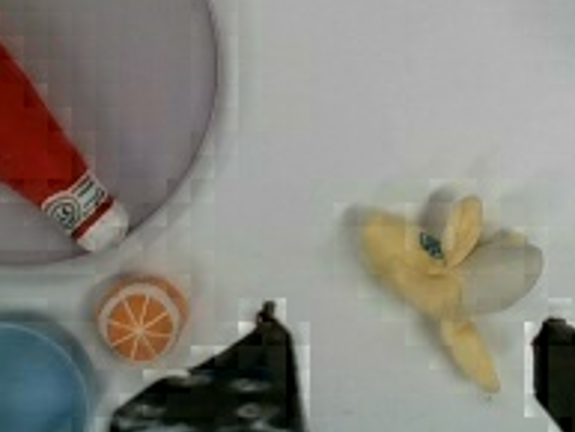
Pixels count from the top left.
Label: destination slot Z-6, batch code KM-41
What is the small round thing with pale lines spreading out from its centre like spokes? It looks like a cut orange, probably a toy one.
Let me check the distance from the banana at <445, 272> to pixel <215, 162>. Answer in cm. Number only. 15.8
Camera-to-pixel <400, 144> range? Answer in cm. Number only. 58.2
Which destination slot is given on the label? The label gives the destination slot as Z-6.
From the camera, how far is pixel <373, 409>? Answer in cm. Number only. 58.2
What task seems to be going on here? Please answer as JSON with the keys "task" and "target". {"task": "a gripper appears to be reaching to pick up an object", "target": "peeled toy banana"}
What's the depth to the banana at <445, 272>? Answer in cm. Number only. 57.5
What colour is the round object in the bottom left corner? The round object in the bottom left corner is blue.
